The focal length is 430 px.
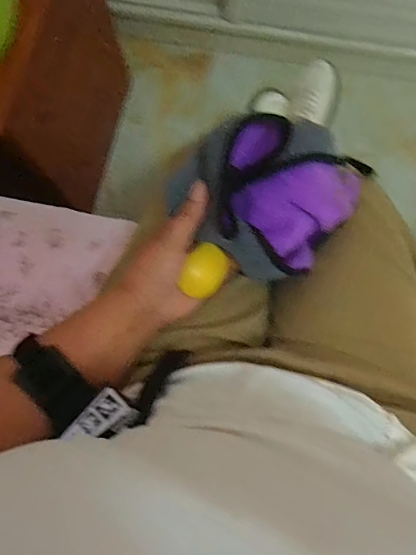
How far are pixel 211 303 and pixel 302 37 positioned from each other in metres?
1.022

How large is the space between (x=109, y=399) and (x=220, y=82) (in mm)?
1070

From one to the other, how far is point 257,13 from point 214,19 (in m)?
0.113

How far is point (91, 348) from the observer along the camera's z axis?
334 mm

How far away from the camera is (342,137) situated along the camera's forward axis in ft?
4.088

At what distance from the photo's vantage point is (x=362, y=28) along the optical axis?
1.121 m

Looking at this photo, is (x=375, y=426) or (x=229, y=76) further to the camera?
(x=229, y=76)

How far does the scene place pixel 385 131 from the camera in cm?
121.9

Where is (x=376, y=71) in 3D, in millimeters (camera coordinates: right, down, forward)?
(460, -562, 1167)

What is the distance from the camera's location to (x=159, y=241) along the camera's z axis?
36.6 cm

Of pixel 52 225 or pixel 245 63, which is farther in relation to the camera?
pixel 245 63

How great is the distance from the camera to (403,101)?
117.8 centimetres

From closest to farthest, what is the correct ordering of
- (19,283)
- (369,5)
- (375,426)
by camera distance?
(375,426) < (19,283) < (369,5)

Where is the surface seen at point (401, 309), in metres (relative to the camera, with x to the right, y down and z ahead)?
(0.188, 0.031, 0.416)

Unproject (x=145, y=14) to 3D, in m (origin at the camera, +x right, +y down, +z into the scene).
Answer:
(-0.149, -0.625, 1.013)

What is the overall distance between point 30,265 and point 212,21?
871mm

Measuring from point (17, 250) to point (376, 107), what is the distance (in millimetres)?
1073

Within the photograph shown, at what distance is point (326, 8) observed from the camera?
1.098 m

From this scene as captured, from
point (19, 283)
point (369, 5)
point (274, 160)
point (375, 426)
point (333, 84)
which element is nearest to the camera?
point (375, 426)

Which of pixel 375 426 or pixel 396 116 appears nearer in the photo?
pixel 375 426

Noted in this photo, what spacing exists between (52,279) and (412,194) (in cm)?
91.1

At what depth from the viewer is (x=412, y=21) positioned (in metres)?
1.094

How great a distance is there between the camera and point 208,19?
3.546 feet
